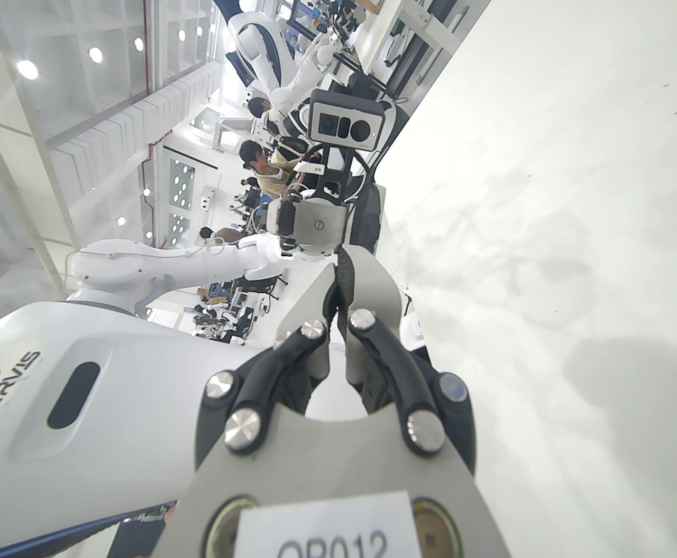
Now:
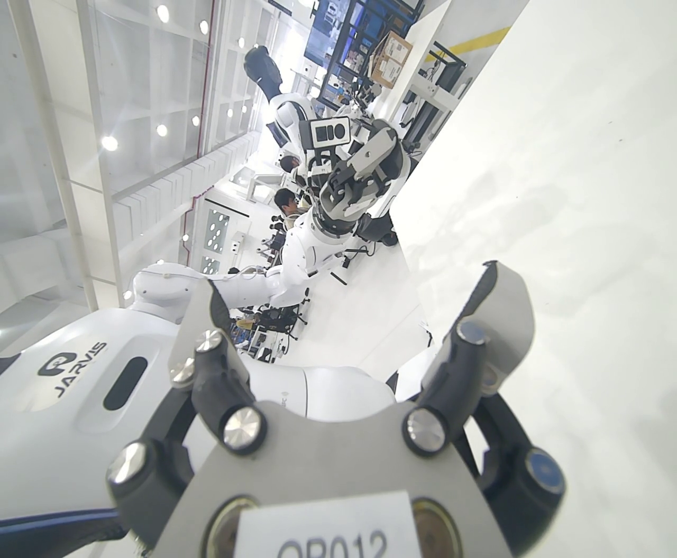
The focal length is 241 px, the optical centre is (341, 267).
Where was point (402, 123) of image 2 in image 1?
[387, 61]
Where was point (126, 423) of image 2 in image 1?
[78, 441]
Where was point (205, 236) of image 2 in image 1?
[169, 190]
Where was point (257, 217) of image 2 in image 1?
[227, 170]
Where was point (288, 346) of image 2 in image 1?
[270, 306]
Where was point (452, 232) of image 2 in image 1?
[447, 211]
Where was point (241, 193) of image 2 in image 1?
[206, 140]
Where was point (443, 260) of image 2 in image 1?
[435, 243]
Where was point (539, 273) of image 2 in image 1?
[549, 276]
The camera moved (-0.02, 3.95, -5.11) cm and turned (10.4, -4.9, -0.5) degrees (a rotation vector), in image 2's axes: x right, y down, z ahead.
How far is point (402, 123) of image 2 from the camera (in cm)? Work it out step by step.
Same point in image 1: (387, 61)
Lens distortion: small
With the camera's turn undone = (387, 61) rotated by (-10.4, 4.9, 0.5) degrees = (403, 125)
Shift in y = 125 - 123 = 2 px, too small to triangulate
Depth by eye ≈ 256.1 cm
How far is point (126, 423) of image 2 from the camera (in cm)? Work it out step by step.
Same point in image 1: (78, 441)
Lens distortion: too large to triangulate
Depth by eye ≈ 29.5 cm
